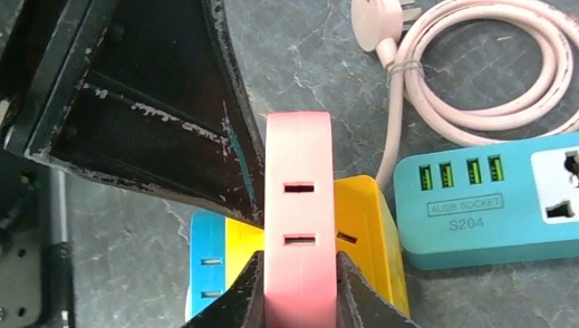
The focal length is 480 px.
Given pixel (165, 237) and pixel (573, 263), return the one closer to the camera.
Pixel (573, 263), it seems.
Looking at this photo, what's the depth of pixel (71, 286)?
It's roughly 30.6cm from the lens.
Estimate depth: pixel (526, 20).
26.5cm.
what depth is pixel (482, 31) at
Depth: 28.1cm.
